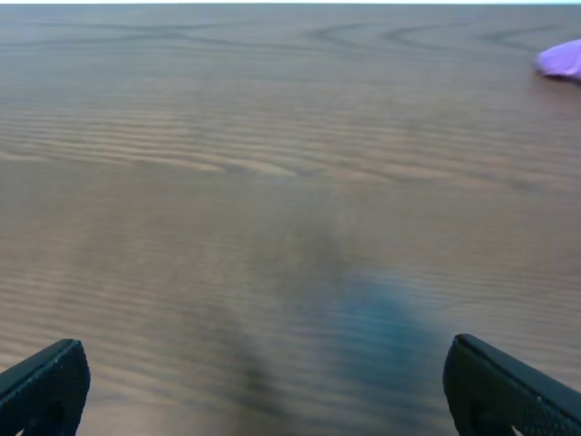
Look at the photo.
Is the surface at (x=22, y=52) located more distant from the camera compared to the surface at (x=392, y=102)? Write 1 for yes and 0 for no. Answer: 1
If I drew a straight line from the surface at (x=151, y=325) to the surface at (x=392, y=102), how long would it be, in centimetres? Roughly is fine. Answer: 29
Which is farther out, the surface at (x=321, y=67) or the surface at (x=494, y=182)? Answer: surface at (x=321, y=67)
